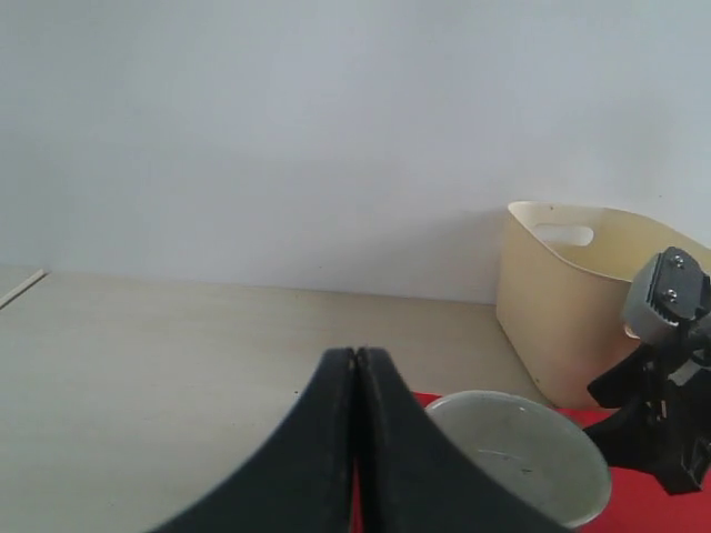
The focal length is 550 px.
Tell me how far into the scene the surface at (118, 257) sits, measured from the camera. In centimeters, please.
~70.0 cm.
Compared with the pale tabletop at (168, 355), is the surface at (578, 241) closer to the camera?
No.
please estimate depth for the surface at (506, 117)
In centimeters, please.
~63.4 cm.
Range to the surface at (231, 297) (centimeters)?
~68.1 cm.
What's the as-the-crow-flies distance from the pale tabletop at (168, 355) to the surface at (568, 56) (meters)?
~0.530 m.
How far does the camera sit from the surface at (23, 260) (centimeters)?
~70.5 cm.
